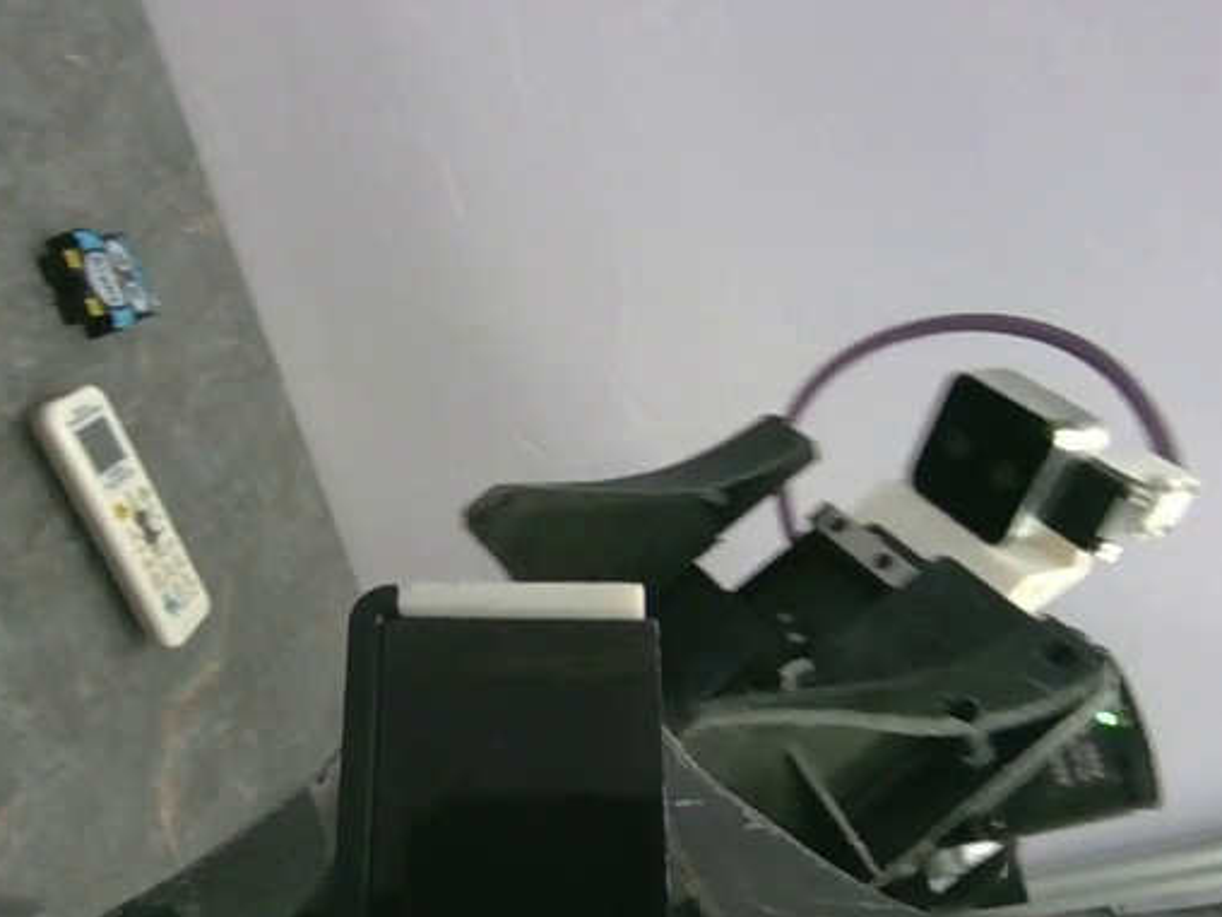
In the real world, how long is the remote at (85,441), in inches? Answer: 5.1
